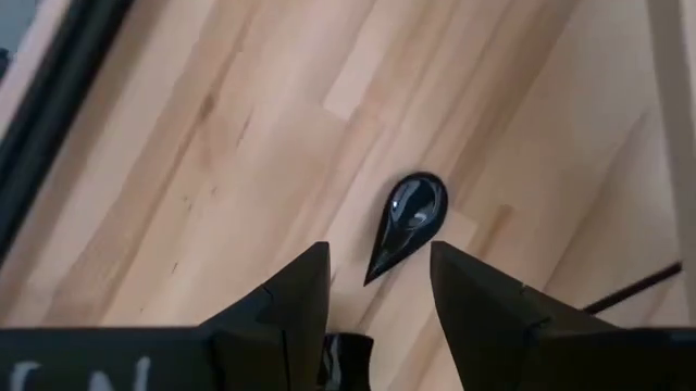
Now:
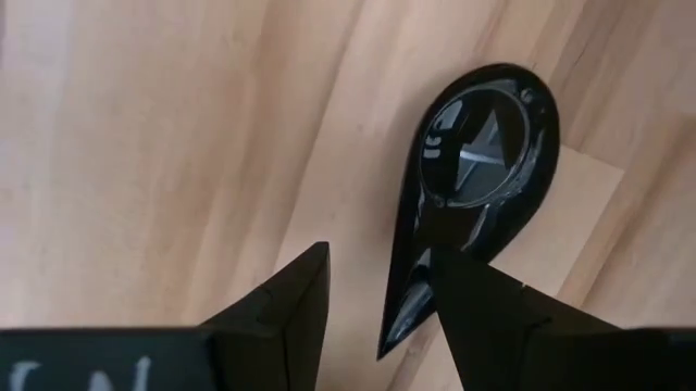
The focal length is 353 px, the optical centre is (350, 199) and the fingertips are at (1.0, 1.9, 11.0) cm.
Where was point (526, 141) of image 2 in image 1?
[435, 204]
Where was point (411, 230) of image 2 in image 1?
[386, 234]
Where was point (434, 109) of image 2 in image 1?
[398, 185]
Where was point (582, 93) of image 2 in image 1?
[459, 187]
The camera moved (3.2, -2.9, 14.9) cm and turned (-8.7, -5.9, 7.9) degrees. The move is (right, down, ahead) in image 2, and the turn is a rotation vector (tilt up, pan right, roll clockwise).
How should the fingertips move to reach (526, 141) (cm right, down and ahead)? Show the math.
In image 1: (435, 204)
Lens distortion: too large to triangulate
Depth ≈ 10.7 cm
Right of the camera = (x - centre x) × depth / focal length = (526 - 350) × 10.7 / 353 = 5.3 cm
Down from the camera = (y - centre y) × depth / focal length = (141 - 199) × 10.7 / 353 = -1.8 cm
Offset = (right, down, depth) - fingertips = (5.3, -1.8, 10.7) - (1.0, 1.9, 11.0) = (4.3, -3.7, -0.3) cm
Between the fingers? no
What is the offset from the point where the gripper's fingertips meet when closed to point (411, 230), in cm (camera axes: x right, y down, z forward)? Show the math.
In image 1: (386, 234)
Lens distortion: small
Corrected for the turn = (386, 234) rotated by (8.7, 5.9, -7.9) degrees = (424, 173)
Parallax in y = 173 - 230 = -57 px
Pixels from centre = 173 - 199 = -26 px
Depth = (focal length × move down - pixels from centre × move ahead) / parallax = (353 × (-2.9) - (-26) × 14.9) / (-57) = (-1023.7 - (-387.4)) / (-57) = -636.3 / (-57) = 11.2 cm
Right of the camera = (x - centre x) × depth / focal length = (411 - 350) × 11.2 / 353 = 1.9 cm
Down from the camera = (y - centre y) × depth / focal length = (230 - 199) × 11.2 / 353 = 1.0 cm
Offset = (right, down, depth) - fingertips = (1.9, 1.0, 11.2) - (1.0, 1.9, 11.0) = (0.9, -0.9, 0.2) cm
Between the fingers? yes
